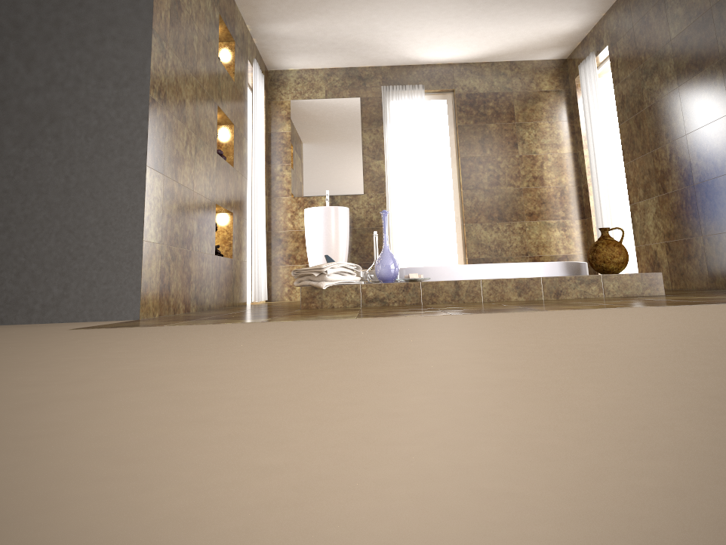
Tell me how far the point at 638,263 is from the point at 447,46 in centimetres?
276

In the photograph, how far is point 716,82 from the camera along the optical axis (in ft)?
13.2

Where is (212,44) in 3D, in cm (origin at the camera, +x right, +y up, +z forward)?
(-107, 159, 439)

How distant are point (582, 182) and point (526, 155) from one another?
641 millimetres

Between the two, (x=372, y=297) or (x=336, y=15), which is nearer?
(x=372, y=297)

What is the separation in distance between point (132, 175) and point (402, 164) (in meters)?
4.14

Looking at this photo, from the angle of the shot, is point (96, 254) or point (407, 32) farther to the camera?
point (407, 32)

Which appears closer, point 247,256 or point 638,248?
point 638,248

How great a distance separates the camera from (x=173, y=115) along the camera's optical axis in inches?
139

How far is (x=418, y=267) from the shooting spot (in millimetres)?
3896

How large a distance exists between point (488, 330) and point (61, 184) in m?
2.41

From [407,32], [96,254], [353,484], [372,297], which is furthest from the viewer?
[407,32]

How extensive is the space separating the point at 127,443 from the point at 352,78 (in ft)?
22.4

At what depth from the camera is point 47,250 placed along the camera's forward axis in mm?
3112

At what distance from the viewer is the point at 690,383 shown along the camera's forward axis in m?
0.68

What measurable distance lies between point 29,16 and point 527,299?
302 cm

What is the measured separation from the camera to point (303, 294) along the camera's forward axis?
371 cm

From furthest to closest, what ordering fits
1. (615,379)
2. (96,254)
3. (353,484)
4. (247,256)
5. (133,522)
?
(247,256)
(96,254)
(615,379)
(353,484)
(133,522)

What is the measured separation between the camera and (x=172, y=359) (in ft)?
3.75

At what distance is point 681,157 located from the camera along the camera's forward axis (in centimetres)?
464

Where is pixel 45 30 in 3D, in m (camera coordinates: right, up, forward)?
(-1.62, 1.21, 3.14)

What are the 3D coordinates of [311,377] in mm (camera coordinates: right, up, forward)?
(-63, -124, 848)

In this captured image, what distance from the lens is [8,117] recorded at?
3.13m
